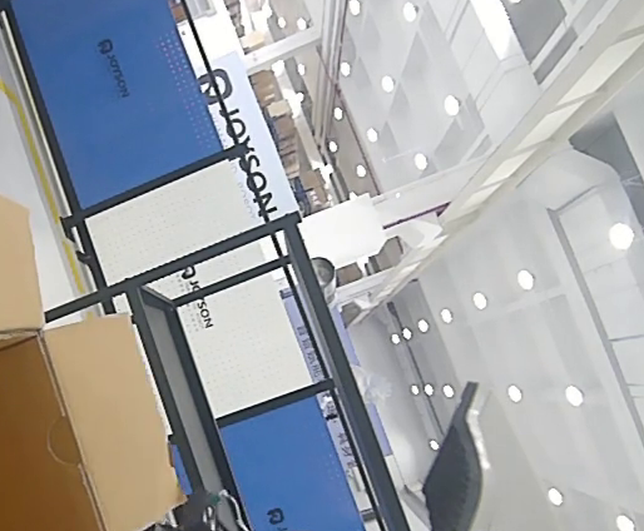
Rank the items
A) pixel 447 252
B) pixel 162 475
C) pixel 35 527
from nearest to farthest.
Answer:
pixel 35 527 → pixel 162 475 → pixel 447 252

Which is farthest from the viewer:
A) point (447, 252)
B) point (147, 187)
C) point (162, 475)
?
point (447, 252)

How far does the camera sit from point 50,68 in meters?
3.380

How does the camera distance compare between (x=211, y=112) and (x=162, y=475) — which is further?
(x=211, y=112)

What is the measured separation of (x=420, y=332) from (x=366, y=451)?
542.0 centimetres

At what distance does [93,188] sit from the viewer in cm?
329.9

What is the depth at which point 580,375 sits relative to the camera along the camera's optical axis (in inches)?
234.15

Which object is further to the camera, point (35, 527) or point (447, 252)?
point (447, 252)

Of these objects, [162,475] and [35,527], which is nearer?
[35,527]

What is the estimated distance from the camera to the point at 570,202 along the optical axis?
574.2cm

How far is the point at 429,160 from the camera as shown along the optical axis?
20.692 feet

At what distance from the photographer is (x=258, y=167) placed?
357.7cm

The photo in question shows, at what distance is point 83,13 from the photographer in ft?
11.308

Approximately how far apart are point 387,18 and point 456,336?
3093mm

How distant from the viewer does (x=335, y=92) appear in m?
6.347

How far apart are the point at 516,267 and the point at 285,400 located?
12.079ft

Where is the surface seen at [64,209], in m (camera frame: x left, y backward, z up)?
(1.439, -3.277, 0.342)

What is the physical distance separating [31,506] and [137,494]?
0.364 ft

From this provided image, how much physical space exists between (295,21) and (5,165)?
154.12 inches

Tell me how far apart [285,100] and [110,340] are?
5.740 metres

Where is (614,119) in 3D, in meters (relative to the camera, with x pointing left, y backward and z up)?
(-2.212, -5.428, 1.094)

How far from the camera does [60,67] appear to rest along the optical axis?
3.386 metres

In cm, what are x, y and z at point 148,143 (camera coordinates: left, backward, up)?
(95.6, -336.8, 69.2)
